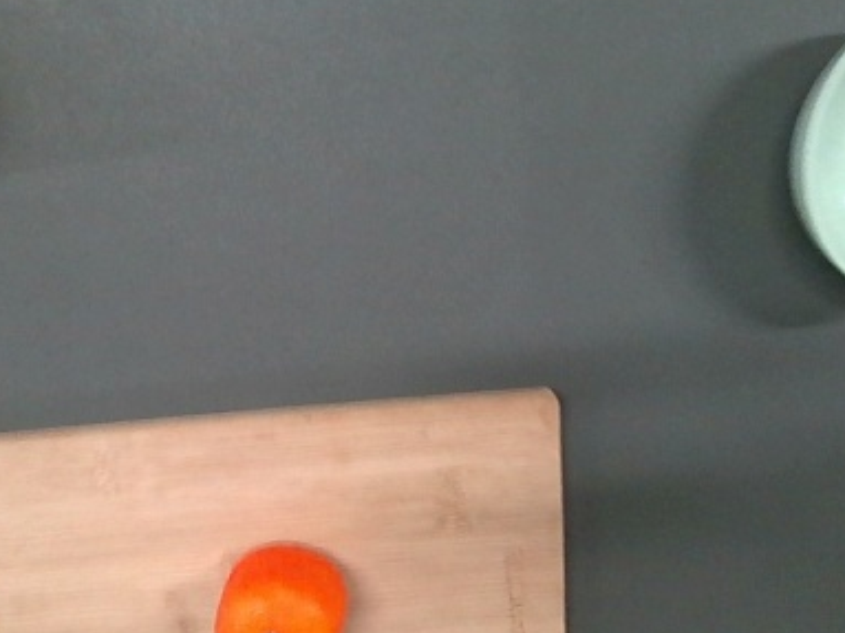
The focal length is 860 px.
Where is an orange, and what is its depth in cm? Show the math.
Pixel: (281, 618)
Opposite edges: (222, 599), (340, 629)
Size in the image = √((340 - 222)² + (629 - 599)²) = 122 px
Physical size ≈ 6.0 cm
Distance = focal length · physical size / size in the image = 860 · 6.0 / 122 = 42.3 cm
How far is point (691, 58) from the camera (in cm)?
39.7
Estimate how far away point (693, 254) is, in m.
0.425
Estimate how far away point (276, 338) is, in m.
0.441
